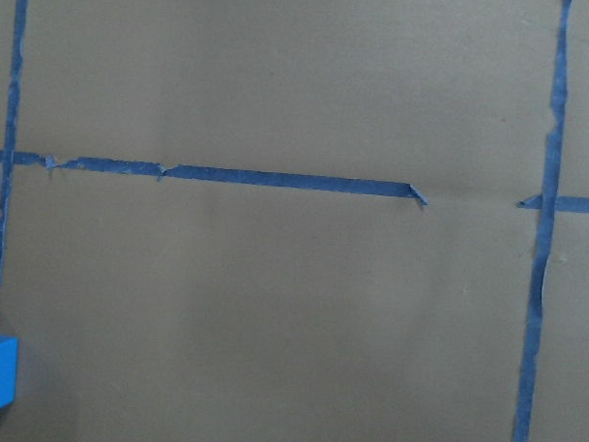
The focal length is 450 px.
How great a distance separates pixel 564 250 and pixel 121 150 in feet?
1.047

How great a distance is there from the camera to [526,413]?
11.73 inches

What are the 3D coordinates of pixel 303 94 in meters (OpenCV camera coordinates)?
(0.006, -0.090, 0.319)

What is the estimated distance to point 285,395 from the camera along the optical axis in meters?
0.318

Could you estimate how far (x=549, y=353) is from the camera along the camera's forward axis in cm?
29.7

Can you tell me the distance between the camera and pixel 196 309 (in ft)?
1.074

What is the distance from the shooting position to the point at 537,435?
29.7 cm

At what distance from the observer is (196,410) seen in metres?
0.327

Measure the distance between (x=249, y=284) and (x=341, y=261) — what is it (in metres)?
0.069

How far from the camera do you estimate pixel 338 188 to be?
315mm

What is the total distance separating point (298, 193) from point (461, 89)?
5.19 inches

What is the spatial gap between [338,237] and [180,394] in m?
0.164

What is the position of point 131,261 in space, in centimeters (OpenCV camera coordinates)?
(-12.2, 3.0, 33.4)

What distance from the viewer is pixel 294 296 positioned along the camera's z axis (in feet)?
1.044

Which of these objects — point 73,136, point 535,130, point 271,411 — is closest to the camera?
point 535,130

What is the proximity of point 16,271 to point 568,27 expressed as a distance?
1.425ft

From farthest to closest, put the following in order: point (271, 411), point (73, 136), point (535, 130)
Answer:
1. point (73, 136)
2. point (271, 411)
3. point (535, 130)

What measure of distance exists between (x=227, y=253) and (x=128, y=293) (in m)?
0.082

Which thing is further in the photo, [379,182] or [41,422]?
[41,422]

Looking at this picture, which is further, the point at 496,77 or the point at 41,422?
the point at 41,422

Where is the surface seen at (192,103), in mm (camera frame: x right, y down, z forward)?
(-75, -87, 329)

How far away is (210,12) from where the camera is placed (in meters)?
0.328

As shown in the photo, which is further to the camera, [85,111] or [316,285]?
[85,111]
